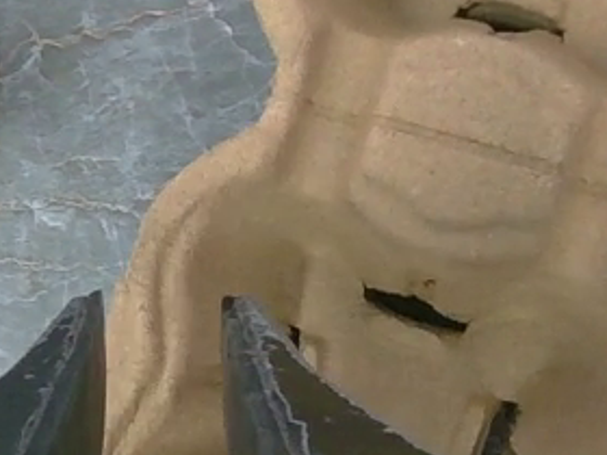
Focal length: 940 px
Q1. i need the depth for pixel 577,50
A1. It's 0.179 m away.

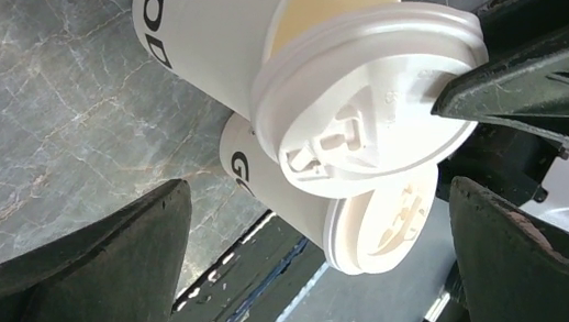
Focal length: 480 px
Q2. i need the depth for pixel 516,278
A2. It's 0.094 m away.

